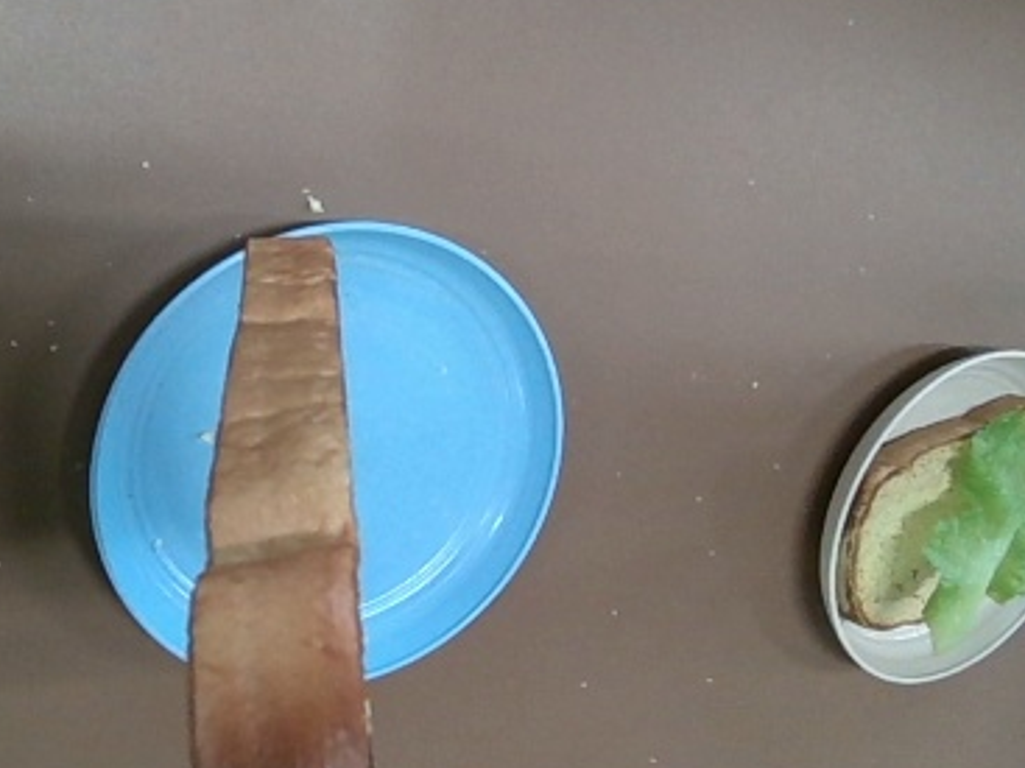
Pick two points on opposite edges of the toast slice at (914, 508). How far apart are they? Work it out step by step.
Physical span ≈ 12.7 cm
Opposite edges: (855, 622), (964, 414)
Apparent span = sqrt((964 - 855)^2 + (622 - 414)^2) = 235 px
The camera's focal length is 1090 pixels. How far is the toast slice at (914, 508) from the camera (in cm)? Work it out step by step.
Distance from the camera = focal length * physical span / apparent span = 1090 * 12.7 / 235 = 58.9 cm
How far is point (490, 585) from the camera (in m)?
0.474
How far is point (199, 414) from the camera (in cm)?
41.9
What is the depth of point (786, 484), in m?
0.563
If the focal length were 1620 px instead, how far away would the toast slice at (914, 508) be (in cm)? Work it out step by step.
Distance from the camera = focal length * physical span / apparent span = 1620 * 12.7 / 235 = 87.5 cm
